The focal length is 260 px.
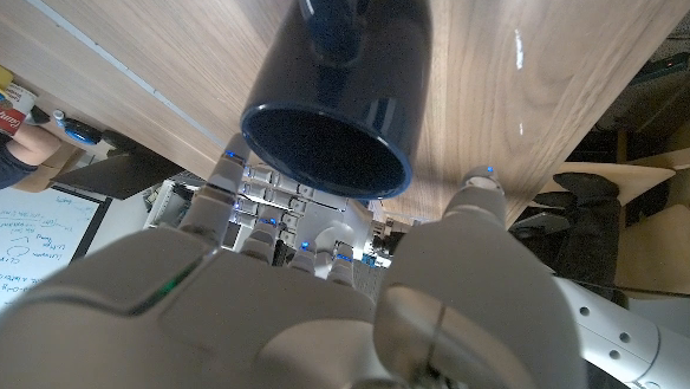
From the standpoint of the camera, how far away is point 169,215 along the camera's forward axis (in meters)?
2.024

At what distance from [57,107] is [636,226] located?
220.4cm

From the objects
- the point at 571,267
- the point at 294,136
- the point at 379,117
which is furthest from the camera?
the point at 571,267

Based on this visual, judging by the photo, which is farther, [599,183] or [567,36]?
[599,183]

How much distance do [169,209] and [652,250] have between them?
2.868 metres

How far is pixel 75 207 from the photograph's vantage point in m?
1.530

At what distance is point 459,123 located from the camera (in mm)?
237

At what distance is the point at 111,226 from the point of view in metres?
1.849

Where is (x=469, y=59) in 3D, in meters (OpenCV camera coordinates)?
(0.084, -0.083, 0.178)

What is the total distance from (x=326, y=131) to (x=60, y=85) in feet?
1.633

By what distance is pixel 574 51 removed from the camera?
155mm

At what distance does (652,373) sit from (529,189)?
24.6cm

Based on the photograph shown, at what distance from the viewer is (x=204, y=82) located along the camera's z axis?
29.0 centimetres

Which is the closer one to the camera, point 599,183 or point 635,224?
point 599,183

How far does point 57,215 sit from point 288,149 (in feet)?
6.726

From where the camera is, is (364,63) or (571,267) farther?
(571,267)

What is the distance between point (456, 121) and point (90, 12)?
1.107 ft

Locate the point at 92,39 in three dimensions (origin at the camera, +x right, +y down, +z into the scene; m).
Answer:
(-0.256, -0.145, 0.275)

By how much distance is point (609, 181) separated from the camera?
1053 mm

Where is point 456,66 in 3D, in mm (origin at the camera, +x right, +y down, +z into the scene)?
(79, -83, 186)

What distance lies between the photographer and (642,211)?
1.223 meters

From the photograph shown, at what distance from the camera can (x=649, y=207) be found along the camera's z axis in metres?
1.194

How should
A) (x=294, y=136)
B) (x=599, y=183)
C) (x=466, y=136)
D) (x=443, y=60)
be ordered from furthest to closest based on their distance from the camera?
(x=599, y=183) > (x=466, y=136) > (x=443, y=60) > (x=294, y=136)
